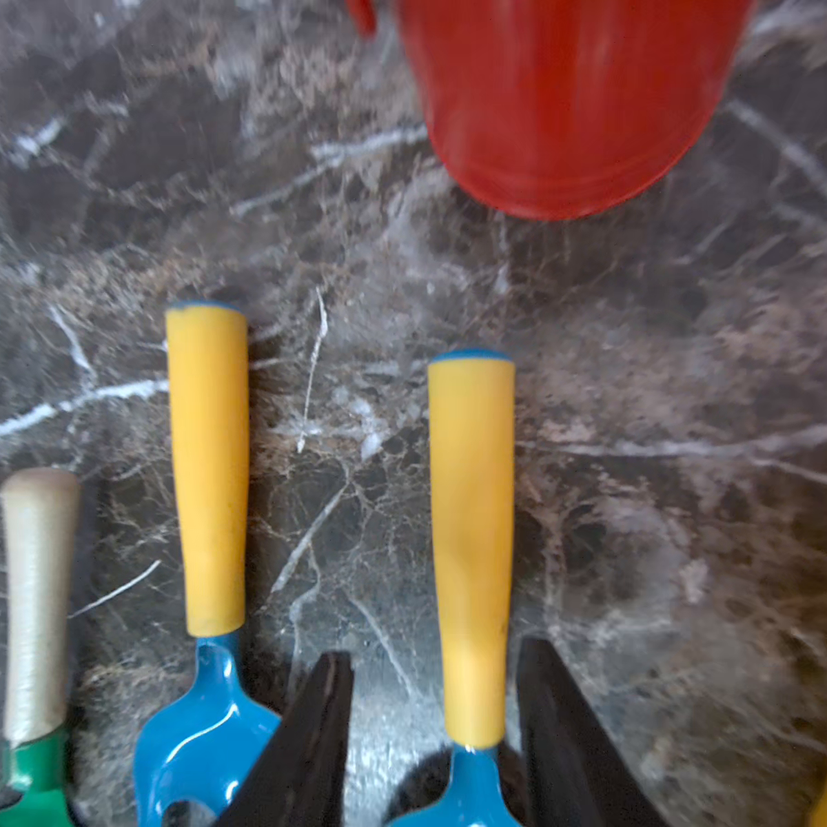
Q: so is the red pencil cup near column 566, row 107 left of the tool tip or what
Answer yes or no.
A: No.
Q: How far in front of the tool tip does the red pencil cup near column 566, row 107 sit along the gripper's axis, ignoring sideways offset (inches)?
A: 2.3
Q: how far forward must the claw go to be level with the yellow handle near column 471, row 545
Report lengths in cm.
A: 3.7
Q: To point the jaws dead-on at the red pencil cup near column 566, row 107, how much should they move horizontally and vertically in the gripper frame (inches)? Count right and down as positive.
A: (1.0, -3.9)
